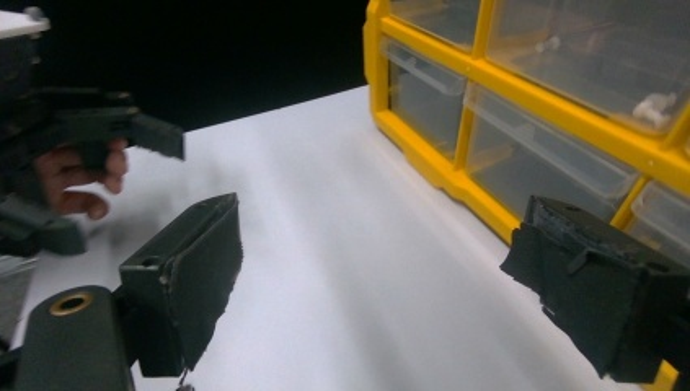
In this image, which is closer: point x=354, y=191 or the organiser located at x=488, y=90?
the organiser located at x=488, y=90
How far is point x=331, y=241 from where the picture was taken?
around 28.6 cm
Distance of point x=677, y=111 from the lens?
around 14.6 cm
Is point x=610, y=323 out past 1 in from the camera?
yes
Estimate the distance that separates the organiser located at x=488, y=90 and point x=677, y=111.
around 10.1 cm
